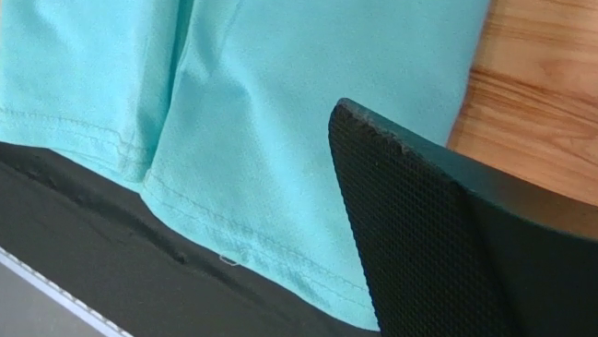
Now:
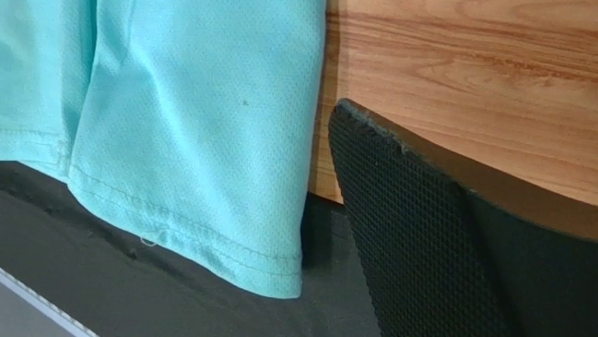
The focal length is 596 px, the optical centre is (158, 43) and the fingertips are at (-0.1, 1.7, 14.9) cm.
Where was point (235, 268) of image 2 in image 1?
[331, 298]
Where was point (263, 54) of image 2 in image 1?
[393, 97]
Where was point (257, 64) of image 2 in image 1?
[385, 106]
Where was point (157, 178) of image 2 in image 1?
[242, 197]
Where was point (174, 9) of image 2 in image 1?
[293, 34]
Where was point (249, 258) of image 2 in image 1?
[349, 292]
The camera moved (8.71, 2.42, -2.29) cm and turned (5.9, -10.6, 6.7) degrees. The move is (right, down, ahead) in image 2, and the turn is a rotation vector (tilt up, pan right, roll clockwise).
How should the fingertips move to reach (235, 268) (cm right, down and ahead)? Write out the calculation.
Same point in image 1: (331, 298)
Lens distortion: small
Corrected for the turn = (331, 298) rotated by (-5.9, 10.6, -6.7) degrees = (510, 367)
Shift in x = 510 − 235 = 275 px
Pixels from centre = 510 − 158 = 352 px
Depth = (focal length × move right − pixels from centre × move ahead) / shift = (596 × 8.71 − 352 × (-2.29)) / 275 = (5191.16 − (-806.08)) / 275 = 5997.24 / 275 = 21.8 cm
Right of the camera = (x − centre x) × depth / focal length = (235 − 158) × 21.8 / 596 = 2.8 cm
Down from the camera = (y − centre y) × depth / focal length = (268 − 43) × 21.8 / 596 = 8.2 cm
Offset = (right, down, depth) − fingertips = (2.8, 8.2, 21.8) − (-0.1, 1.7, 14.9) = (2.9, 6.5, 6.9) cm
Between the fingers? no
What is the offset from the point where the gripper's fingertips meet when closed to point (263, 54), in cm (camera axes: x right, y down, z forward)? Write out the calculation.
Same point in image 1: (393, 97)
Lens distortion: small
Corrected for the turn = (393, 97) rotated by (-5.9, 10.6, -6.7) degrees = (546, 130)
Shift in x = 546 − 263 = 283 px
Pixels from centre = 546 − 158 = 388 px
Depth = (focal length × move right − pixels from centre × move ahead) / shift = (596 × 8.71 − 388 × (-2.29)) / 283 = (5191.16 − (-888.52)) / 283 = 6079.68 / 283 = 21.5 cm
Right of the camera = (x − centre x) × depth / focal length = (263 − 158) × 21.5 / 596 = 3.8 cm
Down from the camera = (y − centre y) × depth / focal length = (54 − 43) × 21.5 / 596 = 0.4 cm
Offset = (right, down, depth) − fingertips = (3.8, 0.4, 21.5) − (-0.1, 1.7, 14.9) = (3.9, -1.3, 6.6) cm
Between the fingers? no
